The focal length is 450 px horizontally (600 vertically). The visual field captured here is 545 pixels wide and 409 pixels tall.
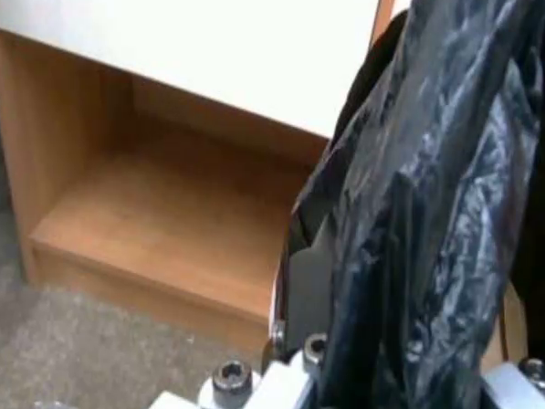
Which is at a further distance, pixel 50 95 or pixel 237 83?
pixel 50 95

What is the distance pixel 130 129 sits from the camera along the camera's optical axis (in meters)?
0.770

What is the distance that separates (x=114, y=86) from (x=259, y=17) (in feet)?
1.322

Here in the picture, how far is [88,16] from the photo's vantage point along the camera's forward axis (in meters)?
0.427

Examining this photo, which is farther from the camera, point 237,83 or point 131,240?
point 131,240

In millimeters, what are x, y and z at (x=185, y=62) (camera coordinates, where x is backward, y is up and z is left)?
(-422, 97, 78)

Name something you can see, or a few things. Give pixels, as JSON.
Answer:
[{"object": "black bag", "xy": [430, 190]}]

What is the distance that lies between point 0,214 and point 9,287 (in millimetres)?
125

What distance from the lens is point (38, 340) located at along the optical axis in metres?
0.562

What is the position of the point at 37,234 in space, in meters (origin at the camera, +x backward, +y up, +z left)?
(-0.583, -0.029, 0.293)

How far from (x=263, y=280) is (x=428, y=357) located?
52.1cm

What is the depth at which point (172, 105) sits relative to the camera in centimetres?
80.3

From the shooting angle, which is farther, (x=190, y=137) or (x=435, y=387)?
(x=190, y=137)

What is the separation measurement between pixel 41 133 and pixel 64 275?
14.1 cm

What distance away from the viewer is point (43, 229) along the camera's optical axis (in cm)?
58.8

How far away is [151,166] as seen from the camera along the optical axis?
71.3 cm

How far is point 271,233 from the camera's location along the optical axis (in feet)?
2.143

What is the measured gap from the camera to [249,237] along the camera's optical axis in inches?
25.21
